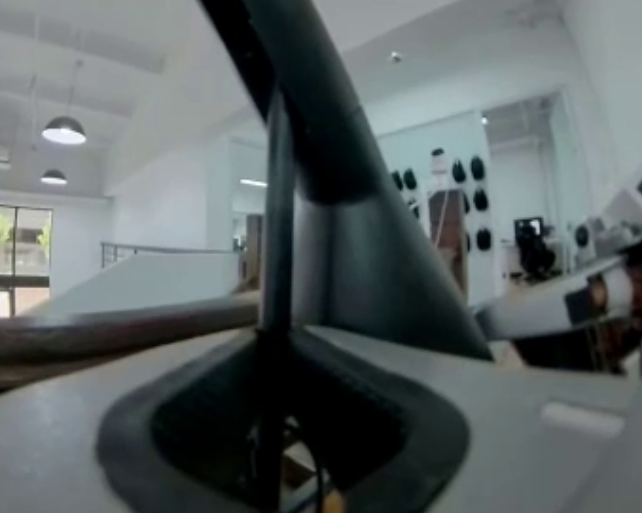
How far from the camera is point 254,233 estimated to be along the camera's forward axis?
6.901ft

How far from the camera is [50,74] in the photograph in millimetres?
2228

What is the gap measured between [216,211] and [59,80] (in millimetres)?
3111

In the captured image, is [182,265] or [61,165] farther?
[61,165]

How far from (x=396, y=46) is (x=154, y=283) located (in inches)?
82.65

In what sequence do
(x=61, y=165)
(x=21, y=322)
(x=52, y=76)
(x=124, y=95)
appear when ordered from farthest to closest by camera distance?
(x=61, y=165), (x=124, y=95), (x=52, y=76), (x=21, y=322)

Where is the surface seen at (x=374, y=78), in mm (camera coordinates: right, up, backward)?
(774, 2251, -3265)

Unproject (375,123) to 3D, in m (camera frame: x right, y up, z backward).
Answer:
(0.752, 1.653, -3.413)

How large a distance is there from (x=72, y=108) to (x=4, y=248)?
3.199 meters

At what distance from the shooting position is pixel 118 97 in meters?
3.226

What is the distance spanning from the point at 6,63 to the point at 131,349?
15.376 feet

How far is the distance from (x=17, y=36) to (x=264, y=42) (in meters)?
4.252

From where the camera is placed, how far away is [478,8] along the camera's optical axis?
109.6 cm

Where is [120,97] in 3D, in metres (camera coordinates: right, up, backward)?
(-3.076, 2.375, -3.238)

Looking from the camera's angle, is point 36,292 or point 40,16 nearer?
point 40,16

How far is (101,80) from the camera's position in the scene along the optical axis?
2730 millimetres

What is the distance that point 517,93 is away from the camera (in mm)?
2480

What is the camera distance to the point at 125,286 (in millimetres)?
1418

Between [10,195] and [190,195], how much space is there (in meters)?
4.246

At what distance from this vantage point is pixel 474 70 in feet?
8.663

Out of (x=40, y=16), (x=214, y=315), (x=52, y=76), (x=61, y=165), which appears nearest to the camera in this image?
(x=214, y=315)

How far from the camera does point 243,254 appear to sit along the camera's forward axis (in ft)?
7.383

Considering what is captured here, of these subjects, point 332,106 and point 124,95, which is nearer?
point 332,106
